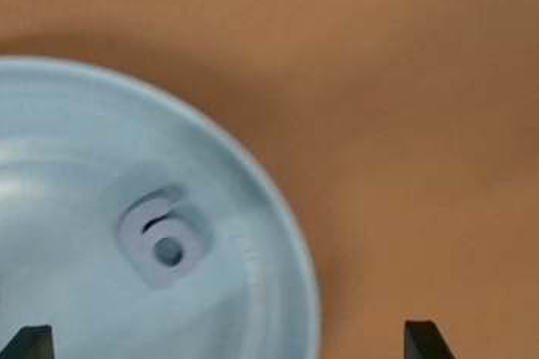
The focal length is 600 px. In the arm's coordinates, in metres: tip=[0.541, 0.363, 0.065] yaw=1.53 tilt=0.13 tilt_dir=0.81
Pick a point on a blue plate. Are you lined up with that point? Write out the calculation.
Blue plate: pixel (289, 267)
Where the gripper would land: (223, 244)
Gap right in the image: about 0.023 m
Gap up in the image: about -0.004 m
Image right, in the arm's axes = (cos(yaw), sin(yaw)) = (cos(1.53), sin(1.53)) = (0.041, 0.999)
Image up, in the arm's axes = (-sin(yaw), cos(yaw)) = (-0.999, 0.041)
Move = gap right * image right + gap up * image up = 0.023 * (0.041, 0.999) + (-0.004) * (-0.999, 0.041) = (0.005, 0.023) m
Target = tip + move = (0.541, 0.363) + (0.005, 0.023) = (0.546, 0.386) m
Length of the move = sqrt(0.005^2 + 0.023^2) = 0.024 m
Lined up (within 0.02 m)? 0.024 >= 0.02, so no
